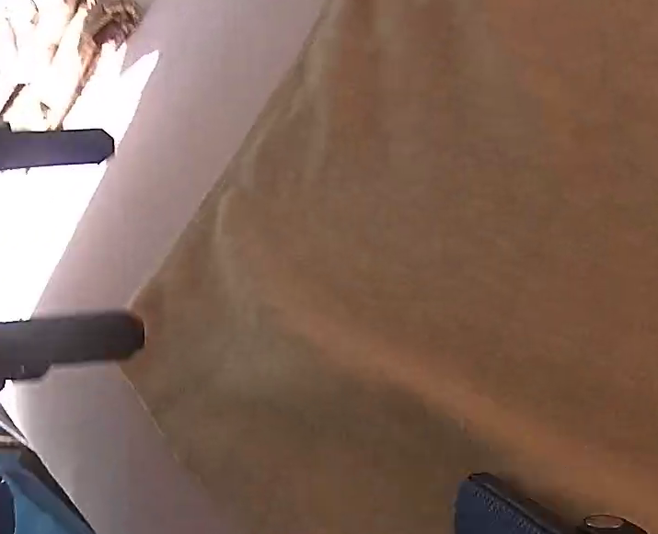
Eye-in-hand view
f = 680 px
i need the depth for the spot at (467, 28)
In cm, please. ~20.4 centimeters
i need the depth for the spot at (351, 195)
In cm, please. ~21.2 centimeters
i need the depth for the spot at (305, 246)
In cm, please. ~21.3 centimeters
